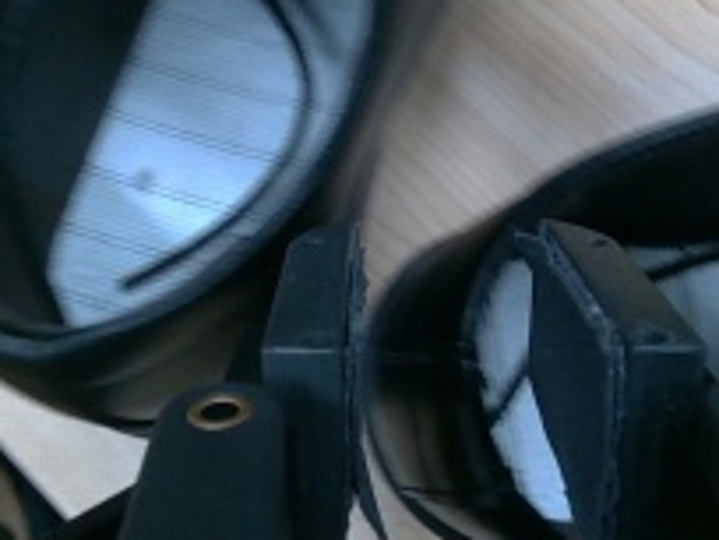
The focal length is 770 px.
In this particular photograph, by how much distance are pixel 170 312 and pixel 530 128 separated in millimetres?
130

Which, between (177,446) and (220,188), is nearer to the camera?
(177,446)

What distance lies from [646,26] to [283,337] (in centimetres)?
18.5

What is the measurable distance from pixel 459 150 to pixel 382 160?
0.022 metres

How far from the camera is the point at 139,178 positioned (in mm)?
221

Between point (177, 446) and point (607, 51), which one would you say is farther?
point (607, 51)

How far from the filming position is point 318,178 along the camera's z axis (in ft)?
0.426

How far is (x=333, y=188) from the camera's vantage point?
0.439 ft

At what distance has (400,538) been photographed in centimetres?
20.1

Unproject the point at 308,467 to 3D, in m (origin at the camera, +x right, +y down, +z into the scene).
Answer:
(-0.005, 0.019, 0.075)

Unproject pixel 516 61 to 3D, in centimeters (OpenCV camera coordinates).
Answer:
(4.6, -6.0, 21.8)

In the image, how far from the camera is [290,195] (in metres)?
0.129

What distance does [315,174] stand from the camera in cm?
12.9

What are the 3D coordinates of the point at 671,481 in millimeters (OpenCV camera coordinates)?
(30, 20, 74)

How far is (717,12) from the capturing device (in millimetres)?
215

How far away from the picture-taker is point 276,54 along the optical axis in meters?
0.222

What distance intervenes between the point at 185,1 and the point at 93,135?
48mm

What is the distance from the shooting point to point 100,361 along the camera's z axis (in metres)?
0.123

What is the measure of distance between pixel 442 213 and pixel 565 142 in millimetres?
41

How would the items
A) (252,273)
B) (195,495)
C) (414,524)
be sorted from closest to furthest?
1. (195,495)
2. (252,273)
3. (414,524)

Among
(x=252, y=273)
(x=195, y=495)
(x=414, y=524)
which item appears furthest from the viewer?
(x=414, y=524)

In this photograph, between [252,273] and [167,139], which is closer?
[252,273]

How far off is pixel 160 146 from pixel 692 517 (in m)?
0.183
